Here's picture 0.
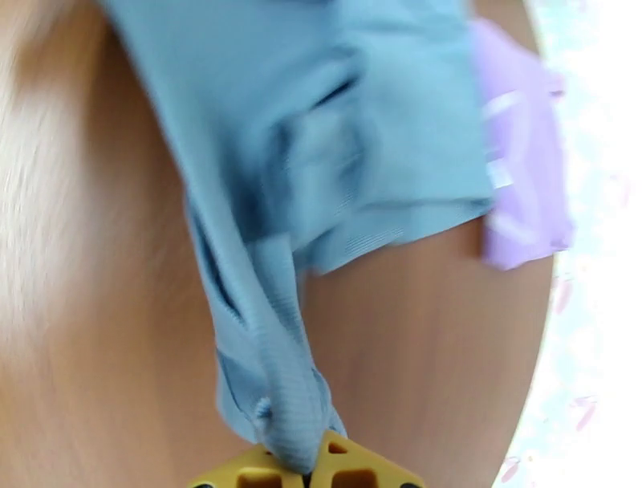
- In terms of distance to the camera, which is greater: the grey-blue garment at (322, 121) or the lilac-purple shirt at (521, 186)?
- The lilac-purple shirt is farther.
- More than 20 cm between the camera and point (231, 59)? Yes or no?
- No
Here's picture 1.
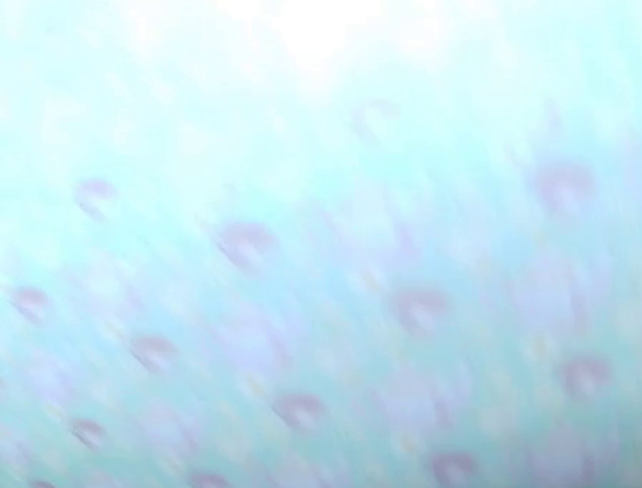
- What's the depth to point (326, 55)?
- It's about 55.1 cm away.
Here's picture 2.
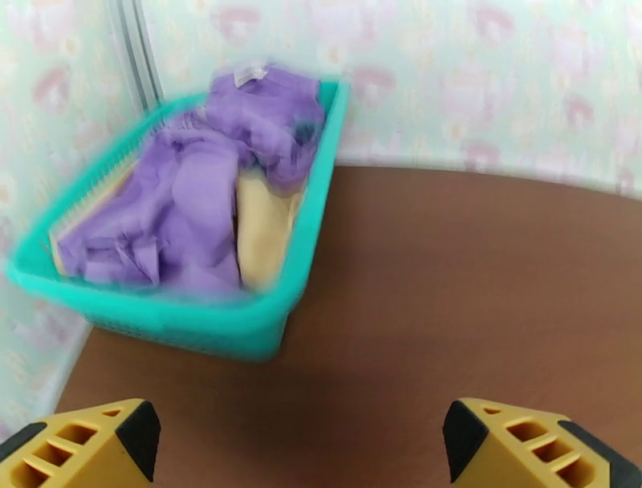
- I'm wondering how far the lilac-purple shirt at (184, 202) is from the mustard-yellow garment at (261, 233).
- Roughly 6.6 cm.
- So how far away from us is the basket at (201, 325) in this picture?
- Somewhere near 14.2 cm.
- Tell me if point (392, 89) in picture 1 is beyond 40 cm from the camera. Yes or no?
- Yes
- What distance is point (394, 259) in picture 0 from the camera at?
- I'd estimate 22.1 cm.
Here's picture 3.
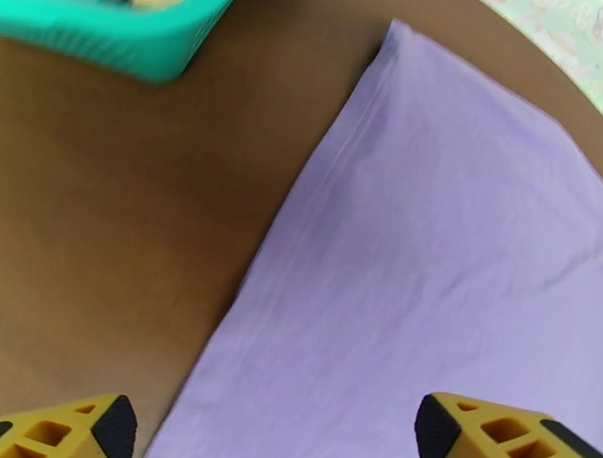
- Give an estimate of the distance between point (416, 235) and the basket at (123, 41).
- About 20.2 cm.
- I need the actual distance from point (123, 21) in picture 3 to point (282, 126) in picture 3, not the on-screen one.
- Estimated: 13.1 cm.
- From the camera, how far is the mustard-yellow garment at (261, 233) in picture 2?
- Looks like 23.6 cm.
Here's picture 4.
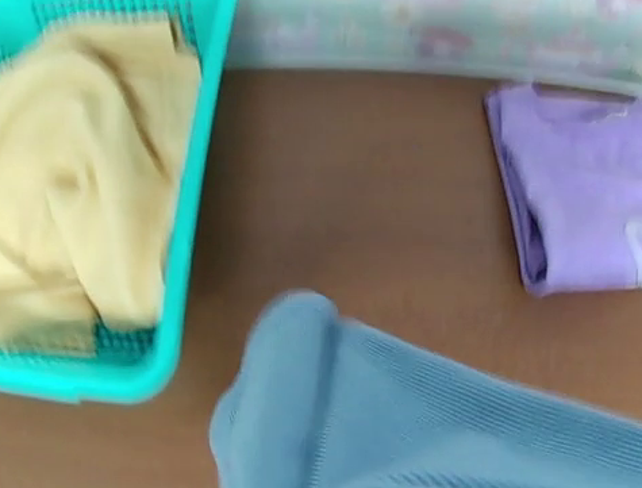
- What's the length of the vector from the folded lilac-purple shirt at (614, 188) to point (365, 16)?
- Just about 26.7 cm.
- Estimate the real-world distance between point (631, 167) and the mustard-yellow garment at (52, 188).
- Best guess: 49.2 cm.
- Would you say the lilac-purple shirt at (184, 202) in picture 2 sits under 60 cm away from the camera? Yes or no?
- Yes
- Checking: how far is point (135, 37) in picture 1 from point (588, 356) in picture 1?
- It comes to 57.9 cm.
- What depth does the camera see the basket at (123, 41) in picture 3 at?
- The depth is 11.1 cm.
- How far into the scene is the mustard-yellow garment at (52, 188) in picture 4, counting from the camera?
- The mustard-yellow garment at (52, 188) in picture 4 sits about 42.0 cm away.
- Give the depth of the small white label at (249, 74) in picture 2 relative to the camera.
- The depth is 36.1 cm.
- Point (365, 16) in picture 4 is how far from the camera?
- Around 49.0 cm.
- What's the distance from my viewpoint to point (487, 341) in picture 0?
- Roughly 30.0 cm.
